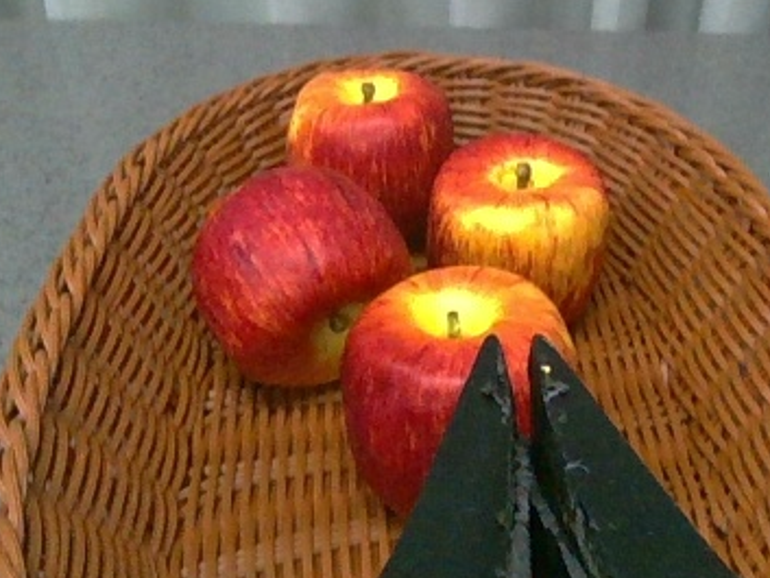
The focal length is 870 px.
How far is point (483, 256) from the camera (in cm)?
29.1
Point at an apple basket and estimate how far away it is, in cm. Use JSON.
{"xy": [164, 513], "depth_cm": 25.3}
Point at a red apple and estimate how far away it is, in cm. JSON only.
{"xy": [518, 206], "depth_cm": 28.9}
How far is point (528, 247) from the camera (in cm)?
28.8
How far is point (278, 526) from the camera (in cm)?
25.7
